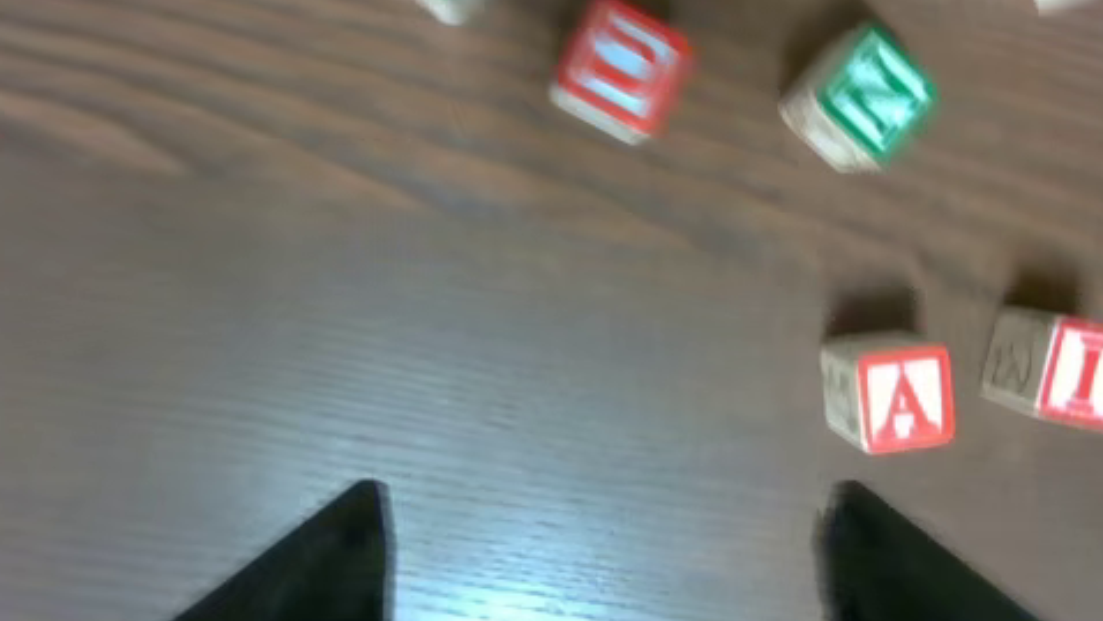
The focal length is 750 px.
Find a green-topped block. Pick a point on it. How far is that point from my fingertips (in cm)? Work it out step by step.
Where the fingertips would meet: pixel (593, 524), depth ≈ 9.5 cm
Green-topped block: pixel (859, 105), depth ≈ 22.1 cm
Forward = object depth - fingertip depth = 22.1 - 9.5 = 12.6 cm
Right of the fingertips ≈ 7.7 cm
Down from the fingertips ≈ -7.9 cm
Total distance = √(forward² + right² + down²) = √(12.6² + 7.7² + (-7.9)²) = 16.7 cm
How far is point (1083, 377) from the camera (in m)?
0.23
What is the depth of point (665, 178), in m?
0.25
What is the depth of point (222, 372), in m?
0.24
